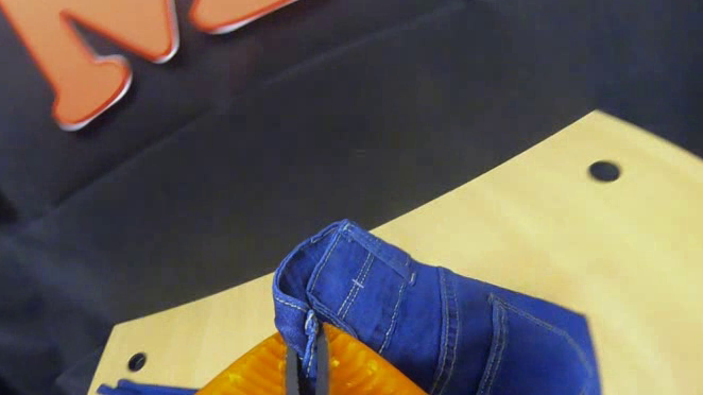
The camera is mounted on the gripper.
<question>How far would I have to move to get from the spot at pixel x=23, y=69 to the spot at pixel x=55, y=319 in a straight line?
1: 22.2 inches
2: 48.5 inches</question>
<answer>1</answer>
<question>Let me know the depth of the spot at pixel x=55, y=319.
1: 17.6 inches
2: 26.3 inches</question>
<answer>1</answer>
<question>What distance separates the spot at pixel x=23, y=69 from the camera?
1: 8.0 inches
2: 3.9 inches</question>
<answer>1</answer>
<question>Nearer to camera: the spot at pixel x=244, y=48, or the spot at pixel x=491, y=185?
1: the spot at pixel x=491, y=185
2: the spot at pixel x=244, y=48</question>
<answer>2</answer>
